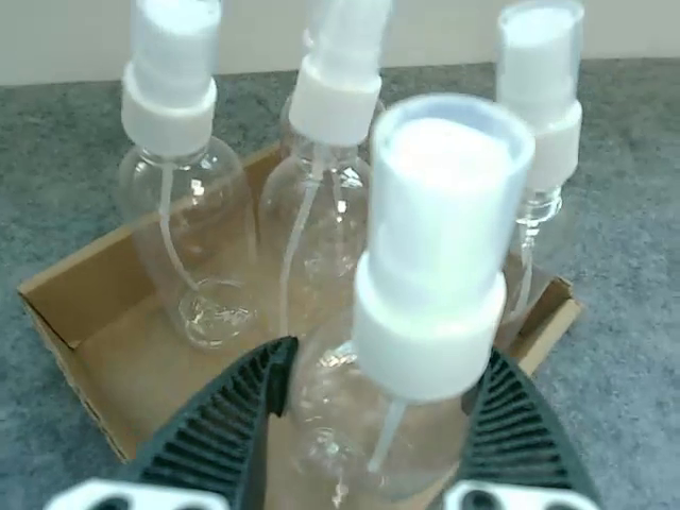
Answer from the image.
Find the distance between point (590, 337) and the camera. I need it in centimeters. 22.5 centimeters
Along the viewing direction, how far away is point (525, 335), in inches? 8.0 inches
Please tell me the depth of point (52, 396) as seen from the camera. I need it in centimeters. 19.6 centimeters
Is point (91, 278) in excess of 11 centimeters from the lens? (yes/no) Yes
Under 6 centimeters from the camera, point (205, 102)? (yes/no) No
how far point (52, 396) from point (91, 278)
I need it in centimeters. 5.2 centimeters
